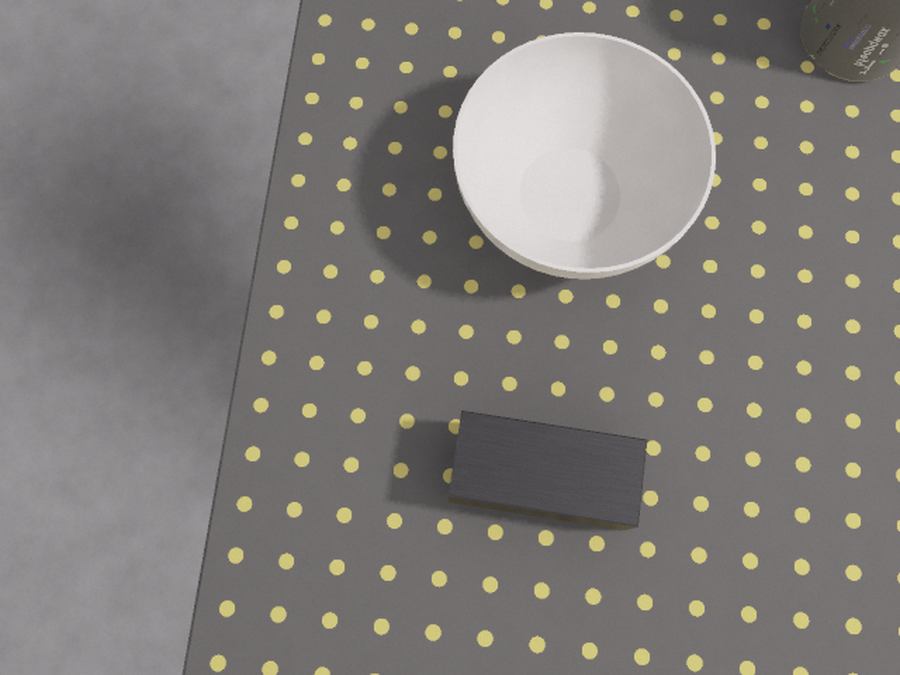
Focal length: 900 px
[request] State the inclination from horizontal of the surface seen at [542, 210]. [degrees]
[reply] 0
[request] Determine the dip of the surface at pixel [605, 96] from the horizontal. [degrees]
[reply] 52
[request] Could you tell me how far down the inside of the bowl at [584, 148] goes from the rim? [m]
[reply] 0.058
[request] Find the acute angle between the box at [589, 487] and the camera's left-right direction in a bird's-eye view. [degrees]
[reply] 9
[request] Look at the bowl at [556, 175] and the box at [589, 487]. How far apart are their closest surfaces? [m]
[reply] 0.076
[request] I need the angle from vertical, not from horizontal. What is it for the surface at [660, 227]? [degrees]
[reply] 35
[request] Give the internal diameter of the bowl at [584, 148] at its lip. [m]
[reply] 0.131
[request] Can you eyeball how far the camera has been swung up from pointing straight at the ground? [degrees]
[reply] 15
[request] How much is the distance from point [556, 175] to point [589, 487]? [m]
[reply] 0.187
